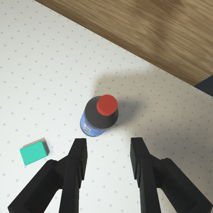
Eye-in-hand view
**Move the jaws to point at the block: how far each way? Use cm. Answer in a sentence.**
That's 13.6 cm to the left and 10.4 cm down.

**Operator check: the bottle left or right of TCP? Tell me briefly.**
The bottle? left.

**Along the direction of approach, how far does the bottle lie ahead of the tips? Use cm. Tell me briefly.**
10.2 cm in the pointing direction.

